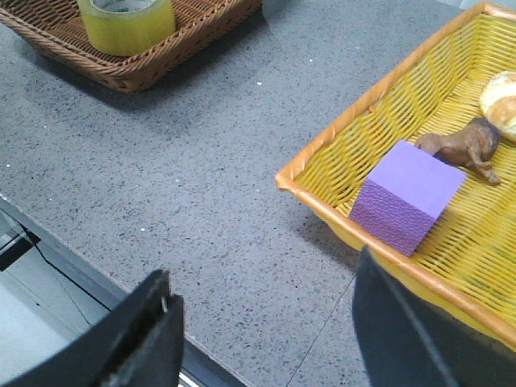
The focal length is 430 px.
Sweeping sideways from the photo's centre, which direction gets you to the edge without ever passing the bread roll at (x=510, y=101), left or right?
left
Suppose a light puff of air blows the purple block at (x=411, y=187) slightly toward the camera's right. Do the purple block at (x=411, y=187) and the bread roll at (x=510, y=101) end up further apart or closer together?
closer together
If the photo were rotated 90 degrees clockwise, which would be further left: the purple block at (x=411, y=187) or the bread roll at (x=510, y=101)?
the purple block
